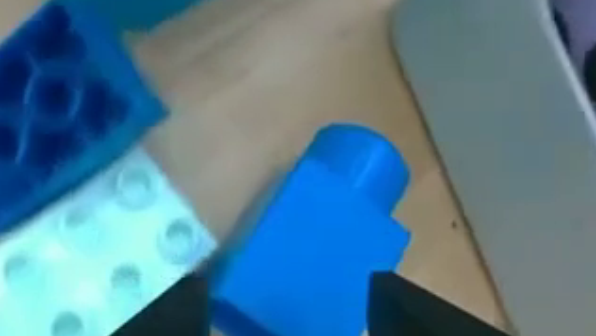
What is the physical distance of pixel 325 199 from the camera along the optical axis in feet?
0.444

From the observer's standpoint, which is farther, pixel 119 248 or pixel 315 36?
pixel 315 36

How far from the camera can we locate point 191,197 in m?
0.157

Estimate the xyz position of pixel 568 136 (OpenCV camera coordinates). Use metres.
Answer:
(0.059, -0.007, 0.143)

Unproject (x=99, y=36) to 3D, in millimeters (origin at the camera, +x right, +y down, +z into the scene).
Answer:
(-44, -29, 130)

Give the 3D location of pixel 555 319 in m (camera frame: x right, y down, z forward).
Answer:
(0.065, 0.039, 0.163)

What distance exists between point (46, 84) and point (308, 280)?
7.1 centimetres

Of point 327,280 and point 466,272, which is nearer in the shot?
point 327,280

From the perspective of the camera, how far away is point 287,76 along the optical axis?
17.9 cm

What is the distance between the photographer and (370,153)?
148mm

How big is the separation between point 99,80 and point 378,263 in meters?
0.073

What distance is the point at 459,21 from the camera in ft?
0.540

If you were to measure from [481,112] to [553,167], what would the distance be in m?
0.025

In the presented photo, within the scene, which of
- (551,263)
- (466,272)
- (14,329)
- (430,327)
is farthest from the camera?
(466,272)

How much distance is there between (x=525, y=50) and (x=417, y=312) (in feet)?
0.272

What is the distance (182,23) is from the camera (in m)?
0.171

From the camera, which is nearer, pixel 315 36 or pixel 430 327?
pixel 430 327

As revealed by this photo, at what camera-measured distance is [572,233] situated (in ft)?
0.491

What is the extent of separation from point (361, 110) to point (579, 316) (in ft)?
0.259

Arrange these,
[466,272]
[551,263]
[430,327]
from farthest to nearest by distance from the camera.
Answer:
[466,272] → [551,263] → [430,327]

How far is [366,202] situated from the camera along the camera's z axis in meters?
0.140

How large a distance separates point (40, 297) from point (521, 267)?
0.122 meters

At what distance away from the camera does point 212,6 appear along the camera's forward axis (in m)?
0.176
